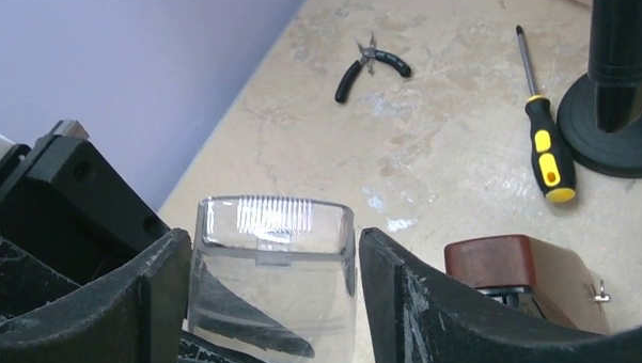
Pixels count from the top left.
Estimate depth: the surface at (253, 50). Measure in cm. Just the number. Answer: 70.6
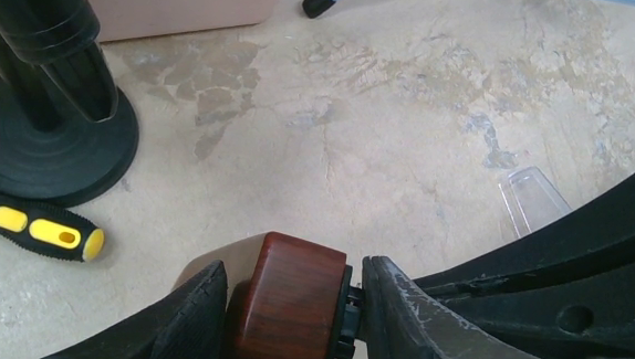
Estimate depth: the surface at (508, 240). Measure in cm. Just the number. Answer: 37.7
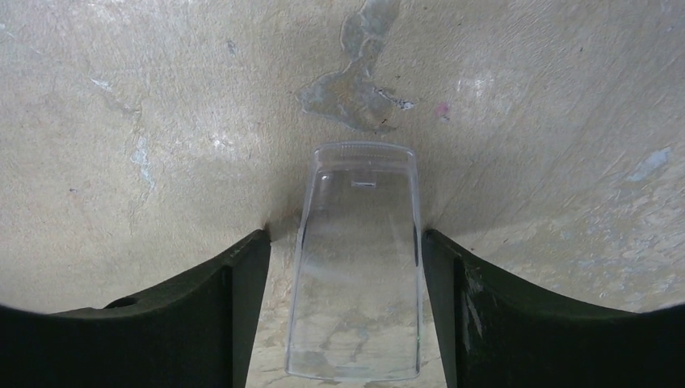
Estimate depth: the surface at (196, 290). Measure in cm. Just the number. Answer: 8.3
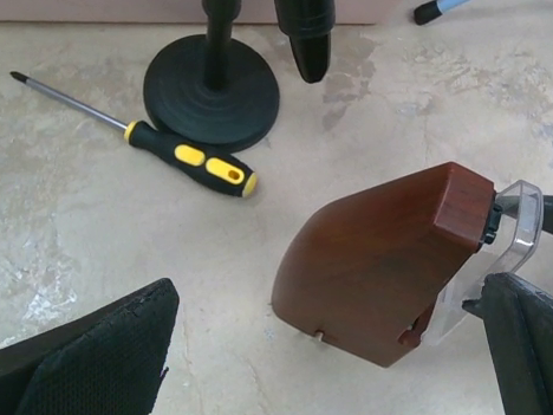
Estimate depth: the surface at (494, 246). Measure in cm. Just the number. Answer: 23.4
